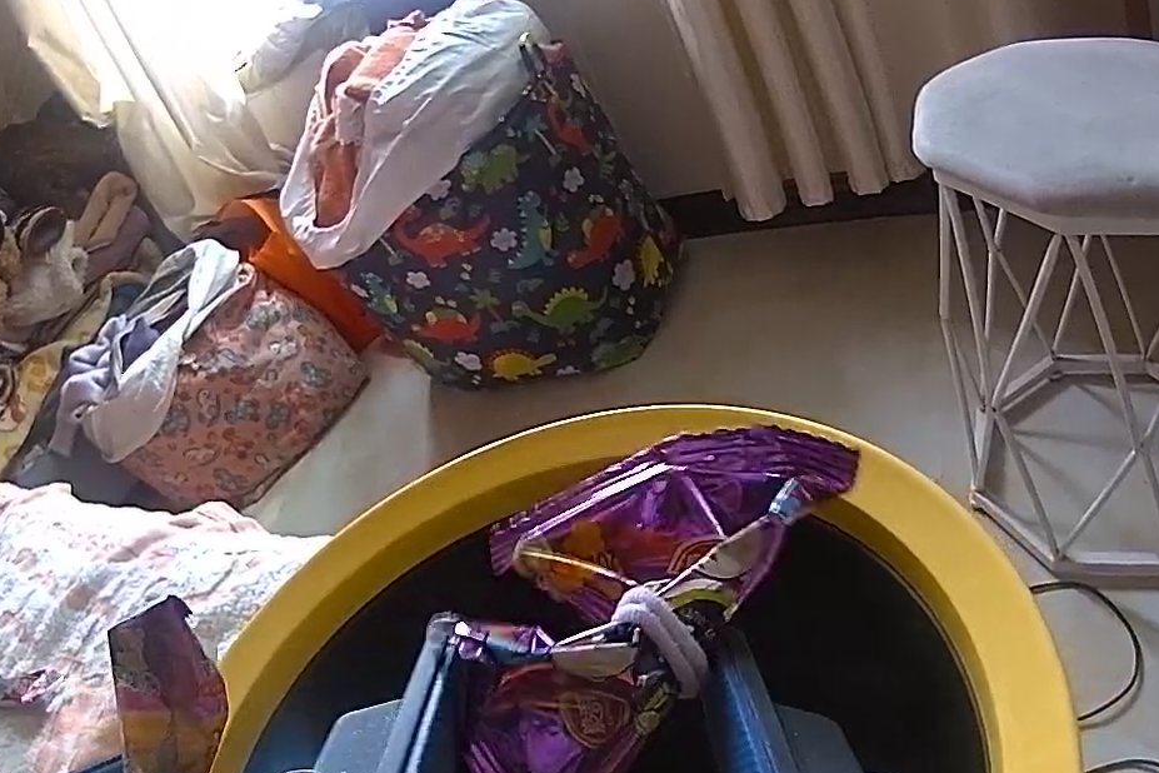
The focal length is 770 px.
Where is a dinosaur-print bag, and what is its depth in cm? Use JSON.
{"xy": [531, 263], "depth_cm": 110.0}
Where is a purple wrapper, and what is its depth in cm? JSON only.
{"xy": [692, 517], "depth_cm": 12.0}
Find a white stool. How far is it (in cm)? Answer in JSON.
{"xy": [1094, 144], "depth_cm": 42.0}
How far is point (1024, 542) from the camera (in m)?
0.716
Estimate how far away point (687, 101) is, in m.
1.186
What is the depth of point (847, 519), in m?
0.212
